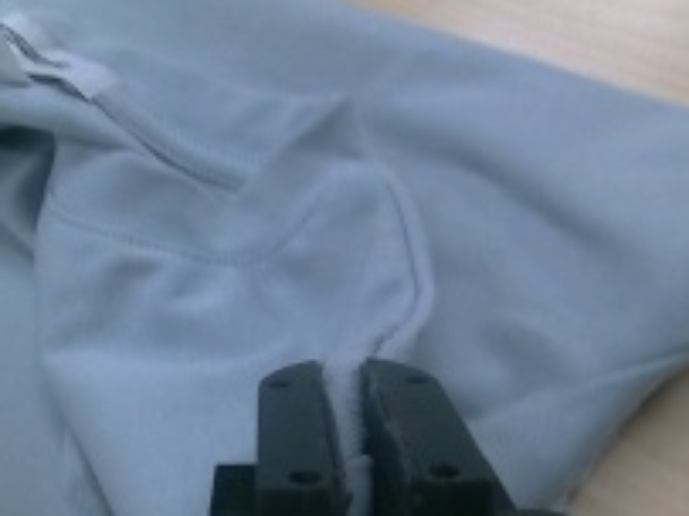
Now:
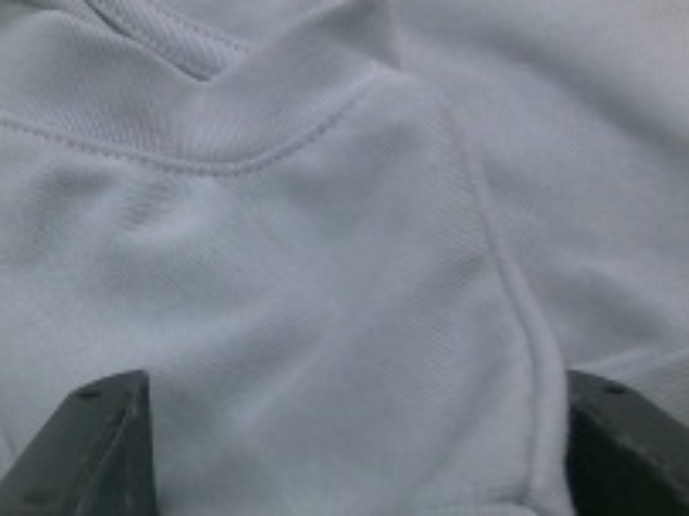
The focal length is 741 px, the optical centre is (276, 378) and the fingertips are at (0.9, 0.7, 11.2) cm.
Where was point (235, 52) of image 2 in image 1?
[252, 165]
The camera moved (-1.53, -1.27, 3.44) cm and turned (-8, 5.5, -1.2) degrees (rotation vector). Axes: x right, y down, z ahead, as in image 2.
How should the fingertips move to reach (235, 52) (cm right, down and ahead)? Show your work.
Match in image 1: (252, 165)
Lens distortion: small
With the camera's turn undone = (252, 165) rotated by (8, -5.5, 1.2) degrees = (183, 44)
Parallax in x = 183 - 235 = -52 px
Pixels from centre = 183 - 276 = -93 px
Depth = (focal length * move right - pixels from centre * move ahead) / parallax = (741 * (-1.53) - (-93) * 3.44) / (-52) = (-1133.73 - (-319.92)) / (-52) = -813.81 / (-52) = 15.7 cm
Right of the camera = (x - centre x) * depth / focal length = (235 - 276) * 15.7 / 741 = -0.9 cm
Down from the camera = (y - centre y) * depth / focal length = (52 - 378) * 15.7 / 741 = -6.9 cm
Offset = (right, down, depth) - fingertips = (-0.9, -6.9, 15.7) - (0.9, 0.7, 11.2) = (-1.8, -7.6, 4.5) cm
Between the fingers? no
